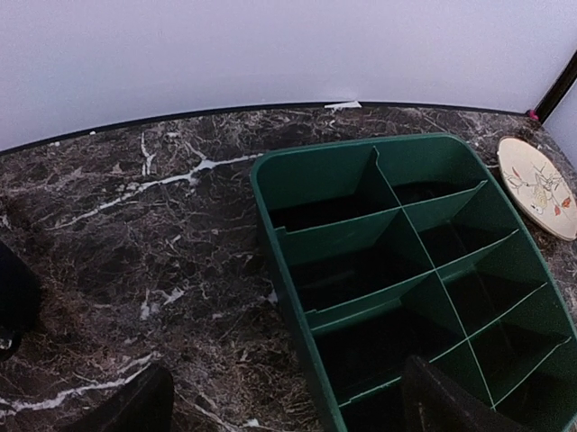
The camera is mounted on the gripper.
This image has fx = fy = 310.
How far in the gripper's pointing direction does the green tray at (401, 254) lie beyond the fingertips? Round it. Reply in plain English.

For the fingertips to be even with the green tray at (401, 254), the arm must advance 0.16 meters.

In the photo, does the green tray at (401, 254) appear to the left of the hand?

Nope

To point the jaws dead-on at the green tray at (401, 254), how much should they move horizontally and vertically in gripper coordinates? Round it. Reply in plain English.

The in-plane displacement from the gripper axis to the green tray at (401, 254) amounts to 0.10 meters right and 0.05 meters down.

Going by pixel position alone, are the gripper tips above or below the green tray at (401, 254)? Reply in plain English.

The gripper tips appear below the green tray at (401, 254) in the frame.

